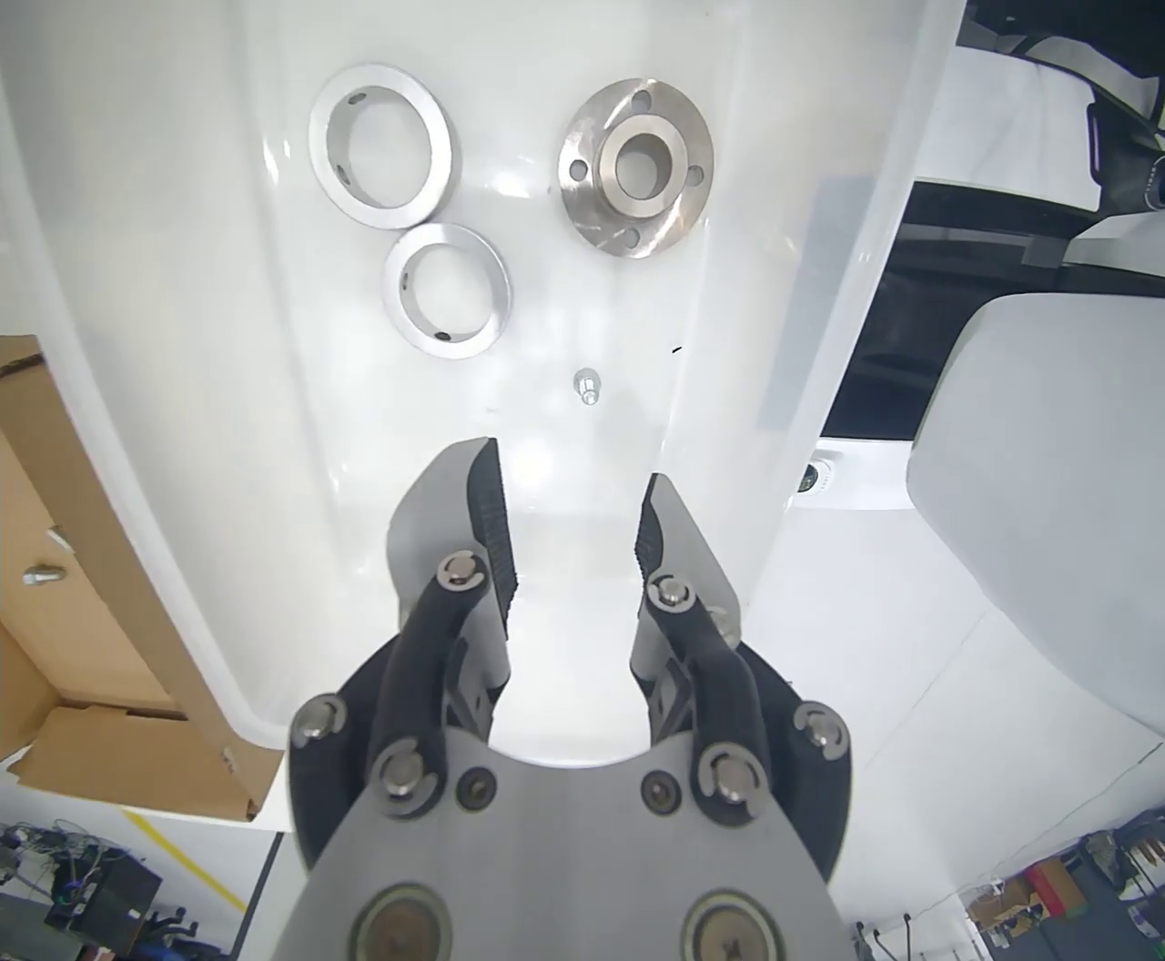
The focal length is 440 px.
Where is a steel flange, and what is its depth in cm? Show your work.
Position in the image: (592, 209)
Edge pixels: (558, 168), (714, 168)
Apparent size = 714 - 558 = 156 px
Real size ≈ 5.7 cm
Distance = focal length * real size / apparent size = 440 * 5.7 / 156 = 16.1 cm
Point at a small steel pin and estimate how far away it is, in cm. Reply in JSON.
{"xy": [586, 385], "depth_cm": 20.2}
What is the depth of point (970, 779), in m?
2.043
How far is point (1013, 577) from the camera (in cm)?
21.1
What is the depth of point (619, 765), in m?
0.062
